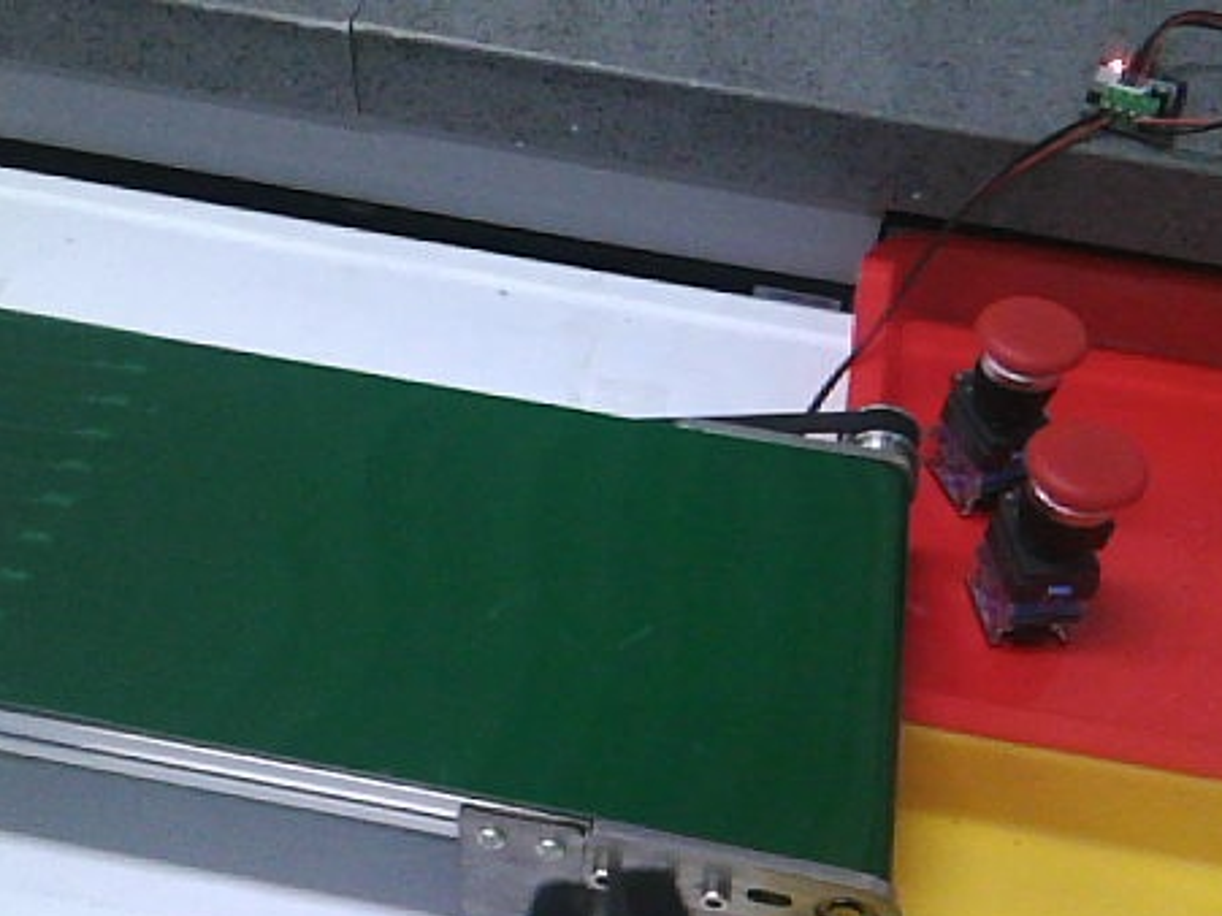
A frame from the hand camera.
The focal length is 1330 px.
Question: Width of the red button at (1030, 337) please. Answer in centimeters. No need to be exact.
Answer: 3 cm

